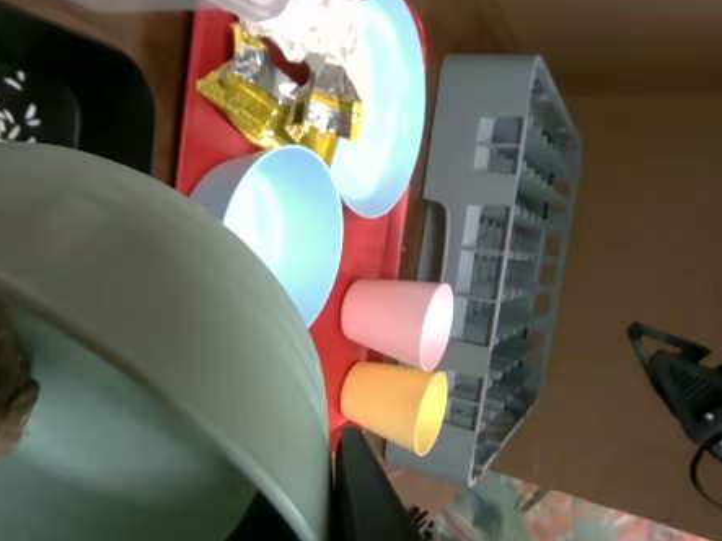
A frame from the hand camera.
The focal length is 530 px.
[INFO] less depth (the bowl at <137, 297> vs the spot at <341, 422>): the bowl at <137, 297>
[INFO] camera-to-spot at <380, 67> distance: 46.2 cm
[INFO] the spot at <613, 398> z-depth: 100.1 cm
[INFO] distance from camera to the spot at <713, 250>: 93.0 cm
[INFO] farther from lens, the spot at <695, 258> or the spot at <33, 471>: the spot at <695, 258>
